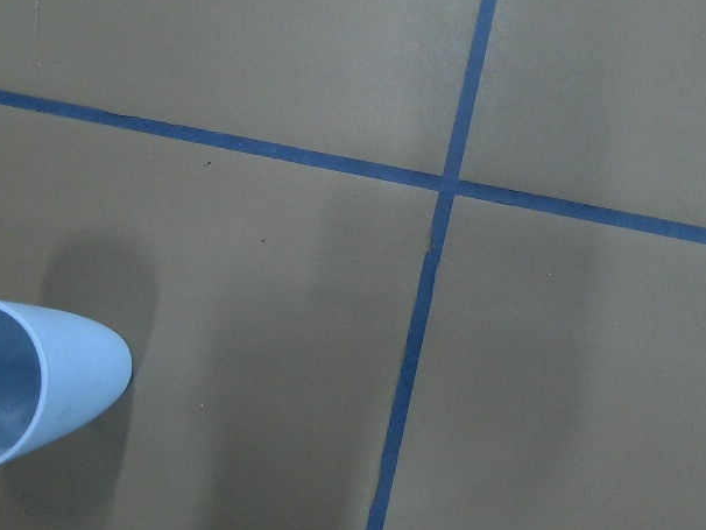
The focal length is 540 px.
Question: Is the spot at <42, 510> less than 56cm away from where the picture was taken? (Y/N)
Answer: Y

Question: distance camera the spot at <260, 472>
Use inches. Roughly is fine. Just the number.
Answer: 13

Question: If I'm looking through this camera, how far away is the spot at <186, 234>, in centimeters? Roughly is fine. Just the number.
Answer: 36

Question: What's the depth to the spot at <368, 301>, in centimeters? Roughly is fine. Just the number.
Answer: 34

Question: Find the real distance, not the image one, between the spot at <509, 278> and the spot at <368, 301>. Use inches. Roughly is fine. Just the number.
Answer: 4

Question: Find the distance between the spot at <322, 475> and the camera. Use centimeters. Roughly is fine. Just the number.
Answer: 34

